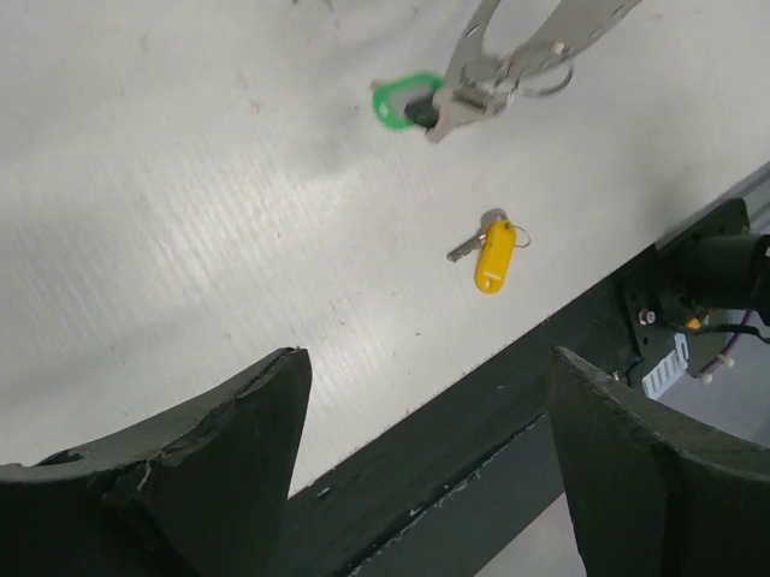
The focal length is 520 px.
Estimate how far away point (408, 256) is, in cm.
28.7
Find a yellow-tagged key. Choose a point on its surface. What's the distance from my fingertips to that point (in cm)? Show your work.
Where the fingertips would meet: pixel (424, 358), depth ≈ 14.9 cm
Yellow-tagged key: pixel (499, 237), depth ≈ 31.3 cm
Ahead = object depth − fingertip depth = 31.3 − 14.9 = 16.4 cm
Right of the fingertips ≈ 4.3 cm
Down from the fingertips ≈ -5.2 cm
Straight-line distance = √(ahead² + right² + down²) = √(16.4² + 4.3² + (-5.2)²) = 17.7 cm
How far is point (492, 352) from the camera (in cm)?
32.4
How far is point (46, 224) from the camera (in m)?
0.198
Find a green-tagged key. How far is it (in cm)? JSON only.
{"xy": [407, 90], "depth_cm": 27.8}
